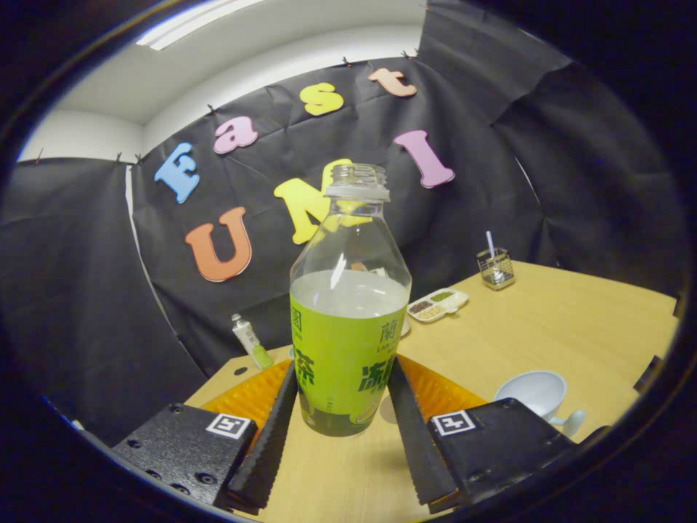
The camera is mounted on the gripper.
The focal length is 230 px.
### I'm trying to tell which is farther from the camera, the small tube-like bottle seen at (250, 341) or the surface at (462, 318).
small tube-like bottle seen at (250, 341)

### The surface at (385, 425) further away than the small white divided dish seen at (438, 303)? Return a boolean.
False

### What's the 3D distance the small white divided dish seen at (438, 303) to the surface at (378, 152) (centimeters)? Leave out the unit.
69.8

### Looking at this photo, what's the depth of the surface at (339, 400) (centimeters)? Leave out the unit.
11.0

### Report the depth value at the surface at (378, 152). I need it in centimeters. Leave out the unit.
85.1

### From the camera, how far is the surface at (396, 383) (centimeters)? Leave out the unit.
11.6

